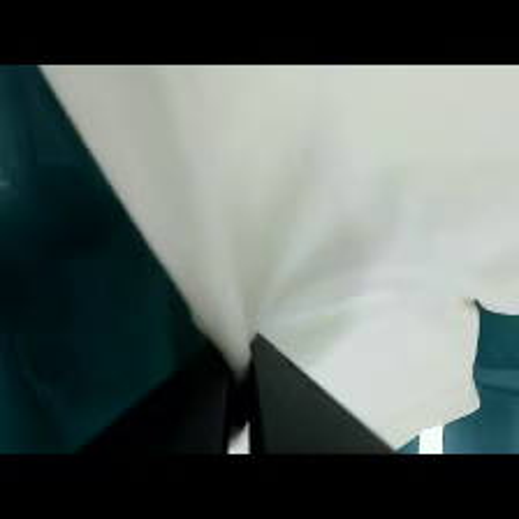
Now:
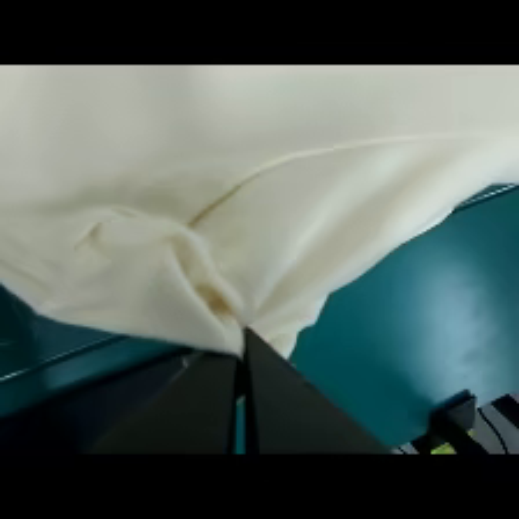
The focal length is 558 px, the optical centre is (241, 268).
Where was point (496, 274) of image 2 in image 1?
out of view
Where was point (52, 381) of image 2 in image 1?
out of view
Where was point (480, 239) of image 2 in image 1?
out of view
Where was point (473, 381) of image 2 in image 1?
out of view
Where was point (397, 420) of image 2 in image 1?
out of view
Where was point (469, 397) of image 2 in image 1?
out of view
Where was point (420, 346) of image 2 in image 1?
out of view
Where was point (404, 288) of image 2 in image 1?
out of view
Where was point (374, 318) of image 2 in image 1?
out of view
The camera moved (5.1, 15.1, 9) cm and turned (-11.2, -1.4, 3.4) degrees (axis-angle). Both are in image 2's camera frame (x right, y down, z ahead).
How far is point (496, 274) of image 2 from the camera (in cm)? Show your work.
Same point in image 1: out of view, so can't triangulate
Estimated depth ≈ 38.4 cm
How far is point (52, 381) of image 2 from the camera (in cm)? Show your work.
Same point in image 1: out of view, so can't triangulate
Estimated depth ≈ 28.9 cm
